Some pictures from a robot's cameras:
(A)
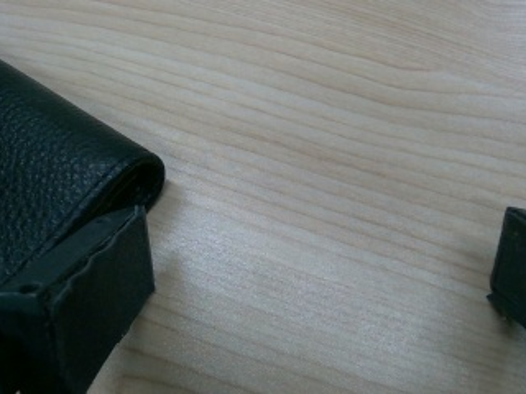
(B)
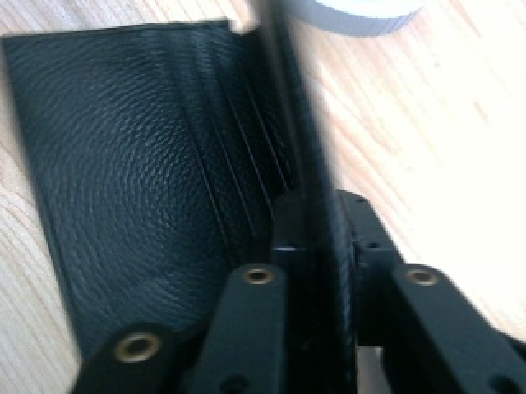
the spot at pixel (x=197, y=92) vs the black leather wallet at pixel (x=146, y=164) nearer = black leather wallet at pixel (x=146, y=164)
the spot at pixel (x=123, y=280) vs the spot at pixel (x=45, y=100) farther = spot at pixel (x=45, y=100)
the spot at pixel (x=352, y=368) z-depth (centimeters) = 7.0
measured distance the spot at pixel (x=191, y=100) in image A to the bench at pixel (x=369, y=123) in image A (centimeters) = 6.2
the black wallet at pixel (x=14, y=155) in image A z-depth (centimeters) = 10.1
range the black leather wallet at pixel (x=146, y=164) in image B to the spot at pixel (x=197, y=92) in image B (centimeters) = 4.4
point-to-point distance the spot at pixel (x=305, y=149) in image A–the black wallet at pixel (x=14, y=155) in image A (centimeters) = 8.2
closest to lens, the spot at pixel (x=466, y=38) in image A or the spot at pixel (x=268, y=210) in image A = spot at pixel (x=268, y=210) in image A
